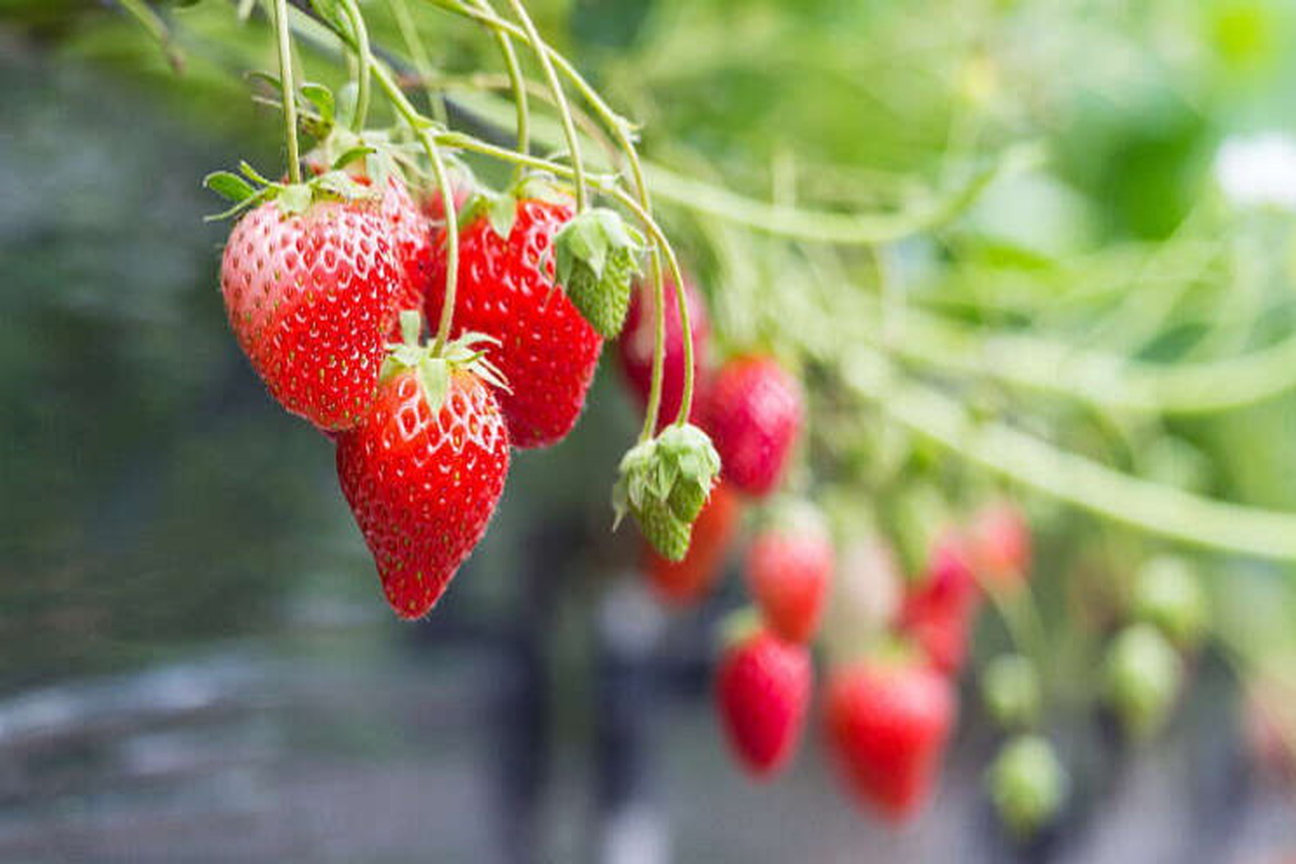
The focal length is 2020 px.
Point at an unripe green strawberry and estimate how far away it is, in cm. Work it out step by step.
Pixel: (668, 486)
Edges: (650, 542), (685, 425)
Size in pixels = sqrt((685 - 650)**2 + (542 - 425)**2) = 122 px
Actual size ~ 1.9 cm
Depth = focal length * actual size / size in pixels = 2020 * 1.9 / 122 = 31.5 cm
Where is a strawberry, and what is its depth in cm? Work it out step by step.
Pixel: (425, 465)
Edges: (408, 615), (415, 312)
Size in pixels = sqrt((415 - 408)**2 + (615 - 312)**2) = 303 px
Actual size ~ 4.9 cm
Depth = focal length * actual size / size in pixels = 2020 * 4.9 / 303 = 32.7 cm
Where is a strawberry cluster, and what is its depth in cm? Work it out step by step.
Pixel: (460, 384)
Edges: (213, 175), (680, 558)
Size in pixels = sqrt((680 - 213)**2 + (558 - 175)**2) = 604 px
Actual size ~ 9.6 cm
Depth = focal length * actual size / size in pixels = 2020 * 9.6 / 604 = 32.1 cm
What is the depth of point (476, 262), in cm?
33.7
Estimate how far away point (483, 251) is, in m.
0.337
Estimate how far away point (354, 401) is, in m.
0.317
